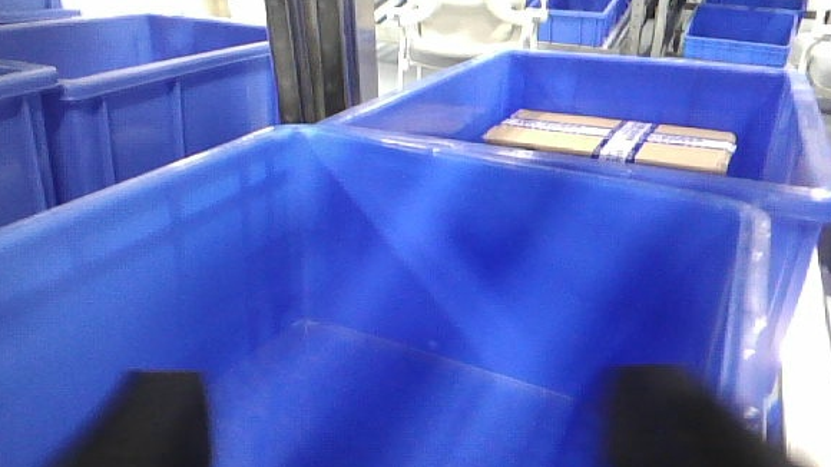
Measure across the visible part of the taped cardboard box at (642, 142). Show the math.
Actual size ~ 26.2 cm
Edge pixels: (496, 125), (732, 153)
Apparent size = sqrt((732 - 496)**2 + (153 - 125)**2) = 238 px
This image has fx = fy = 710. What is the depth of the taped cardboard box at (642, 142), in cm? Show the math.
Distance from the camera = focal length * actual size / apparent size = 710 * 26.2 / 238 = 78.2 cm
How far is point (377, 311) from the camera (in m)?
0.538
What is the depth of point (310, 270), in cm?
54.5
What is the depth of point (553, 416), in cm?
46.0
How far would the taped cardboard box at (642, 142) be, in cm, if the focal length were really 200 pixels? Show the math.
Distance from the camera = focal length * actual size / apparent size = 200 * 26.2 / 238 = 22.0 cm
